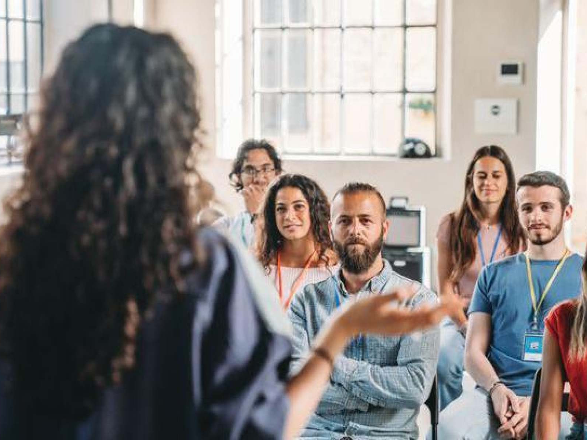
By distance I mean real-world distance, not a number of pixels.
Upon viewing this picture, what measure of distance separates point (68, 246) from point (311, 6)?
7389 mm

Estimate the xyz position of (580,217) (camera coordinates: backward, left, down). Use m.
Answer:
(-7.12, -1.94, -0.01)

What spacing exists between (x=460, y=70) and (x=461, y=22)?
1.15 ft

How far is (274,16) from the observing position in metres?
8.52

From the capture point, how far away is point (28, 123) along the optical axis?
1.34 meters

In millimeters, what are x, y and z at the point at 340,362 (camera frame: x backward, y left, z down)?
(-3084, -138, 417)

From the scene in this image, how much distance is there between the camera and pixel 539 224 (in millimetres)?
3889

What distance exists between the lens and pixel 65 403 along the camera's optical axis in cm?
130

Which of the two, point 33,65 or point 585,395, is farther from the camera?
point 33,65

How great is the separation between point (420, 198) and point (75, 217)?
6.88m

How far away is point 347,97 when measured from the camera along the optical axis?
27.8ft

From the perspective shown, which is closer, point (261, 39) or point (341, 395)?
point (341, 395)

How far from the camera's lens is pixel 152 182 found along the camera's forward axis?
1.27 m

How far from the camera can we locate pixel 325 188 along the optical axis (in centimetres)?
819

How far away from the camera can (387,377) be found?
3067 millimetres

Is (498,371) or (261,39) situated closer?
(498,371)

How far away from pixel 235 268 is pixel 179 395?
171 millimetres

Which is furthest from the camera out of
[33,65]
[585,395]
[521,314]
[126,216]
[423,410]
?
[33,65]

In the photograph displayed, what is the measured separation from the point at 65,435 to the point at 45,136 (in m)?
0.37

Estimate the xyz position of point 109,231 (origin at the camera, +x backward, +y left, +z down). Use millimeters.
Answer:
(-1266, 221, 13)

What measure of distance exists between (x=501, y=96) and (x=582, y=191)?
1.15 meters

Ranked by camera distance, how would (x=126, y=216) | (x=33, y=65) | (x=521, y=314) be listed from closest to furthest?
(x=126, y=216)
(x=521, y=314)
(x=33, y=65)

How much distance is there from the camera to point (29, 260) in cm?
129
